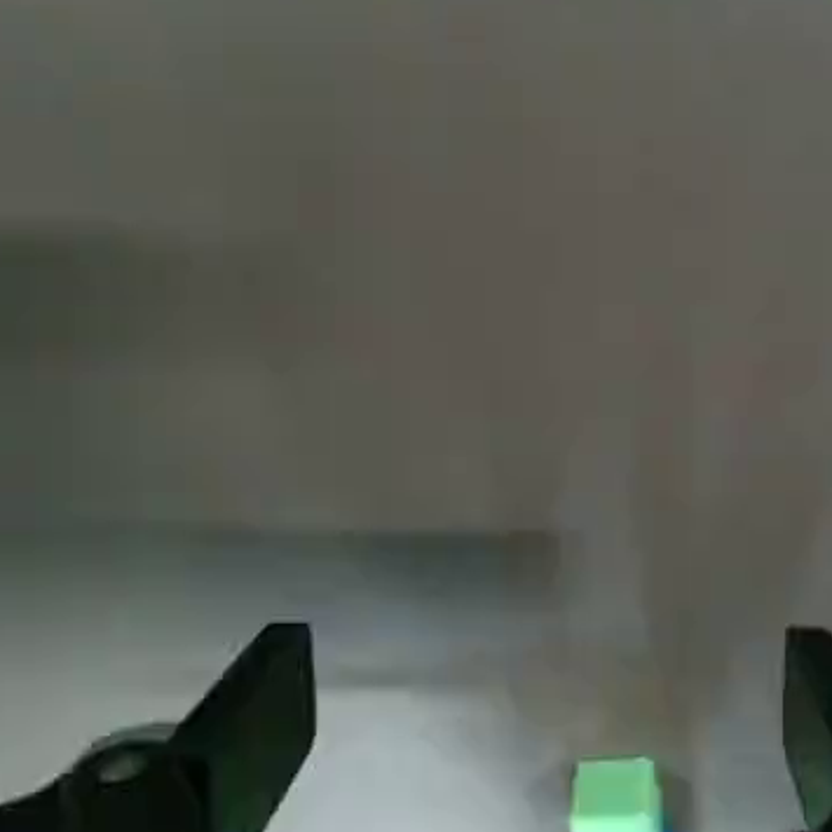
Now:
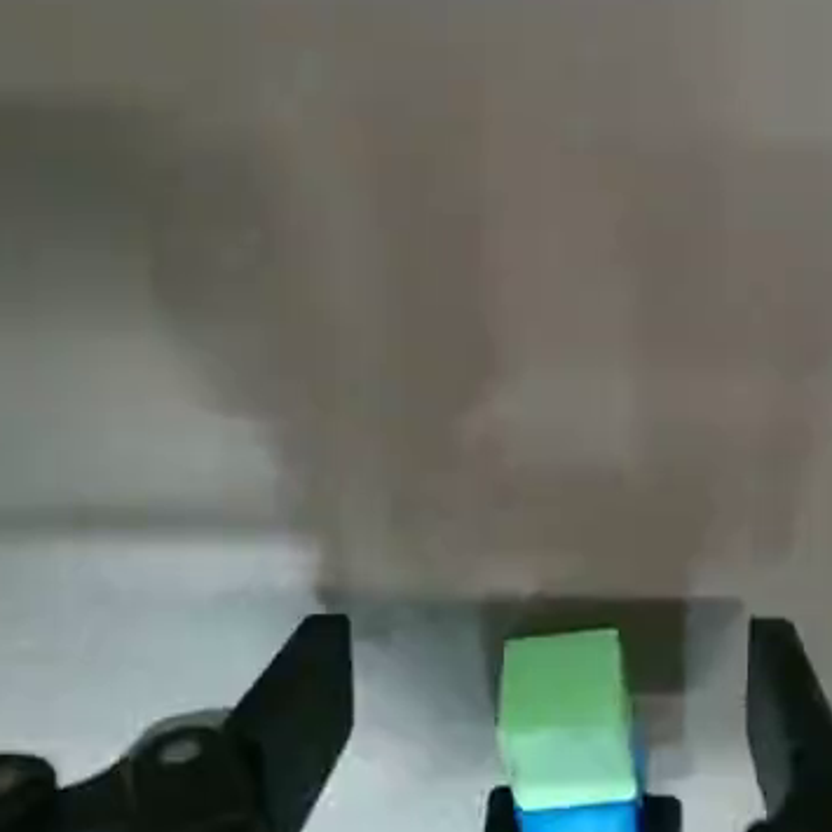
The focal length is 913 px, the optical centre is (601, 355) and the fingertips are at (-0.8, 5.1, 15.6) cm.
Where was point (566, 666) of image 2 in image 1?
[616, 774]
